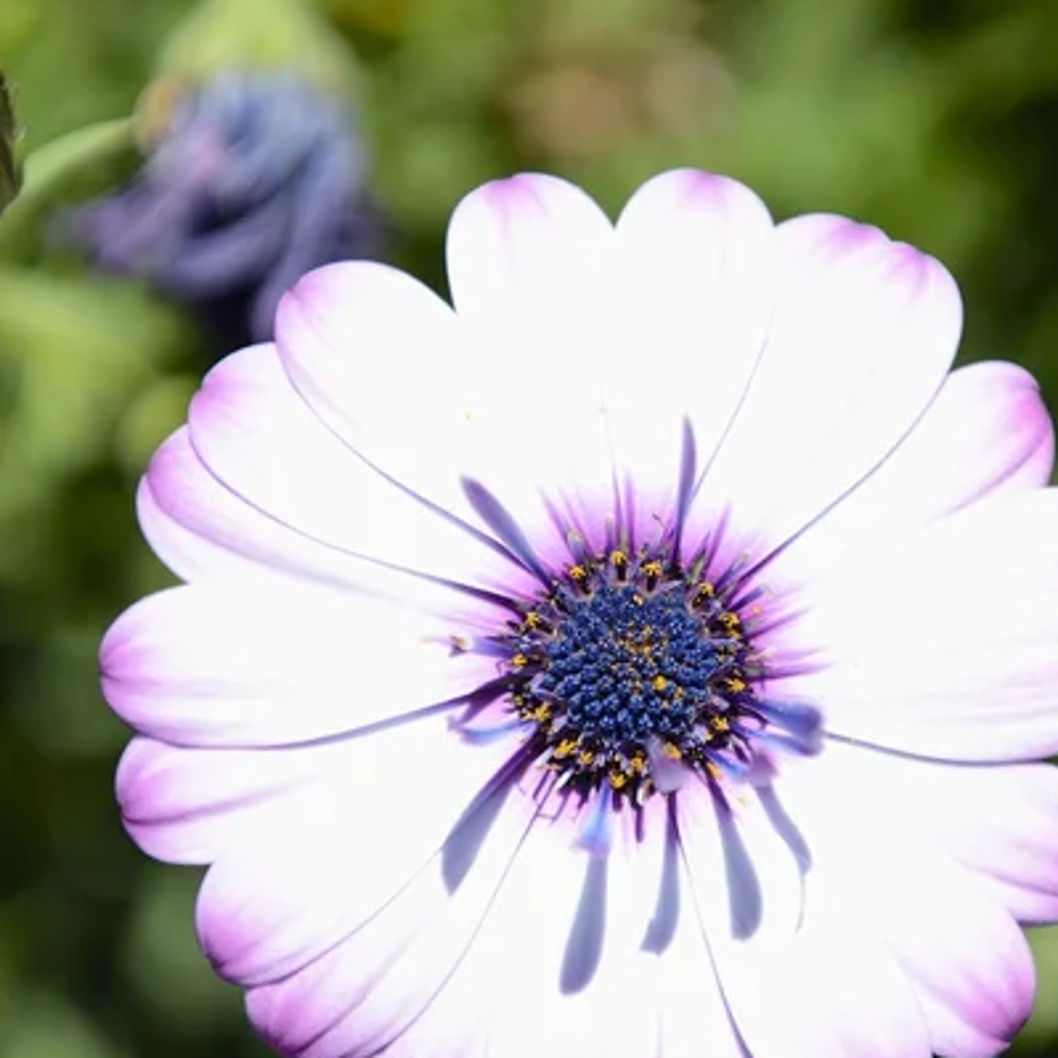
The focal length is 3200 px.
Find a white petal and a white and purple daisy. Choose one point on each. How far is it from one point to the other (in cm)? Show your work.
White petal: pixel (277, 664), depth ≈ 18.2 cm
White and purple daisy: pixel (627, 682), depth ≈ 19.2 cm
Offset across the image ≈ 2.0 cm
Depth offset = 19.2 - 18.2 = 1.0 cm
Straight-line distance = √(offset across the image² + depth offset²) = √(2.0² + 1.0²) = 2.2 cm
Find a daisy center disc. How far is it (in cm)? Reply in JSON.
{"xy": [629, 674], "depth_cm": 19.2}
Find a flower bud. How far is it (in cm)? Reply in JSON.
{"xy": [237, 197], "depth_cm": 21.8}
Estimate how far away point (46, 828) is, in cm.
26.4
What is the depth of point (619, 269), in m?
0.19
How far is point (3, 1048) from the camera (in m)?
0.26
